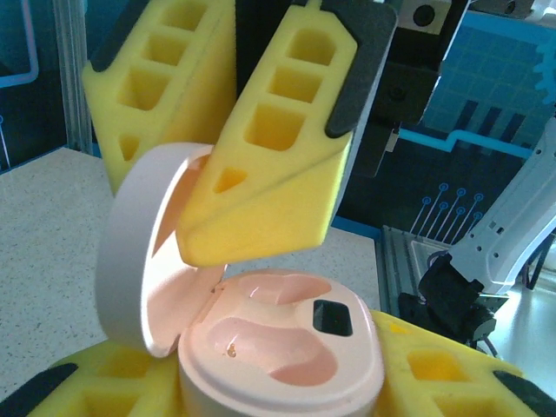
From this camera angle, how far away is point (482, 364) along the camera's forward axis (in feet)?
0.203

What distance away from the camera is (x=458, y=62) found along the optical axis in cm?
57.9

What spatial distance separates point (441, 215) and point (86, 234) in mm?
675

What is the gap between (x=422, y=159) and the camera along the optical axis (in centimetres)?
66.9

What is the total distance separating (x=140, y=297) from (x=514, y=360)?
0.636 metres

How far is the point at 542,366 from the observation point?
51.1 centimetres

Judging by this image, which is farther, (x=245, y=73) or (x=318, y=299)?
(x=245, y=73)

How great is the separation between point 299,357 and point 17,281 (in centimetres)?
50.0

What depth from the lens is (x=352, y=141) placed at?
67 mm

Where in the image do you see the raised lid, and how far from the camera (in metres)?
(130, 252), 0.047 metres

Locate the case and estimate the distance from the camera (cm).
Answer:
[278, 347], 6.4 cm

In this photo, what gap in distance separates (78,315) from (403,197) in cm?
61.2

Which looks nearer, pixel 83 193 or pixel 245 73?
pixel 245 73

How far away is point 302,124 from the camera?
2.65 inches

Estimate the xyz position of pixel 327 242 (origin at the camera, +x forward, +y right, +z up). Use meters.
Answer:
(0.652, 0.096, -0.067)

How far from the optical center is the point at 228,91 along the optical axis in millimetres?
95

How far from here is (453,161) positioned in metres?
0.659

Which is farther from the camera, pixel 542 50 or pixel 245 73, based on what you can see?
pixel 542 50

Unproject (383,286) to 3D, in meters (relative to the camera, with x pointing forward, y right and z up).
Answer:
(0.581, 0.182, -0.135)
